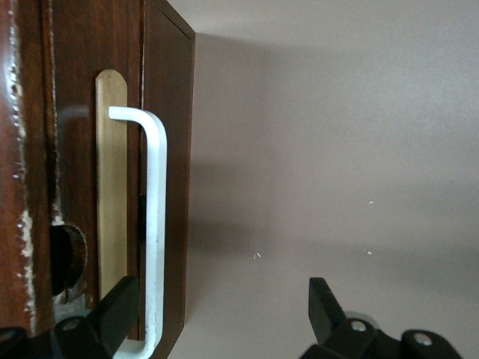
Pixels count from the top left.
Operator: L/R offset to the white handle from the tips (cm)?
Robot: 4.5 cm left
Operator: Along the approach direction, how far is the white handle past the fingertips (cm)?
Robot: 1.7 cm
